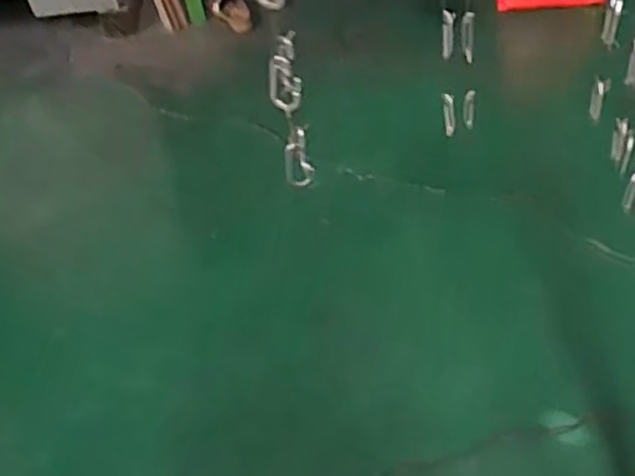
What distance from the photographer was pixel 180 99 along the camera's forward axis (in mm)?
1919

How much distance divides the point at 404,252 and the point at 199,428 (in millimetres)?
814

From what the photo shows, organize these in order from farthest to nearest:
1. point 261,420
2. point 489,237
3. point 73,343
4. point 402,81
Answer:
point 402,81 → point 489,237 → point 73,343 → point 261,420

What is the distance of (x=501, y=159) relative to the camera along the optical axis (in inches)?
74.46

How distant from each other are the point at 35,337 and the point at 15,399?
0.214 m

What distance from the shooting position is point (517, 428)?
49.85 inches

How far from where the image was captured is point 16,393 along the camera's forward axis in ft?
4.522

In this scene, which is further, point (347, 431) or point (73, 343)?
point (73, 343)

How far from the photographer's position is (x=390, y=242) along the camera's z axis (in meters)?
1.891

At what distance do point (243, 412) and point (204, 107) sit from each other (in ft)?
3.036

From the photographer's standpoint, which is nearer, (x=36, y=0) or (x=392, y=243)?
(x=392, y=243)

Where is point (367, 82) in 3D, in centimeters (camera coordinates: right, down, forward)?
(13.4, -41.5, 197.8)

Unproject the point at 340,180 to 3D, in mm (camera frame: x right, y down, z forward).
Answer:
(57, -143, 1844)

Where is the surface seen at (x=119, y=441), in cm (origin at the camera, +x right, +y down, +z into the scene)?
(-33.7, 34.8, 128.0)

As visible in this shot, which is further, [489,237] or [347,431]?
[489,237]

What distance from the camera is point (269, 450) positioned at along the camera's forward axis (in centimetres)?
118.3

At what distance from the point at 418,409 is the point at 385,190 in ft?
2.335

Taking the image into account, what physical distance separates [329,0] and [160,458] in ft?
5.158

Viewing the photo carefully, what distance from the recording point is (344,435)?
48.24 inches

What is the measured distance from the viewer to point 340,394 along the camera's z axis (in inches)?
49.96

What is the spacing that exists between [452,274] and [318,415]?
72.0 cm

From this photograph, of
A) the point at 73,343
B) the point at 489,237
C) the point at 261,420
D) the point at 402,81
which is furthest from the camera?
the point at 402,81

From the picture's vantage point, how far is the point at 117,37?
2308 millimetres
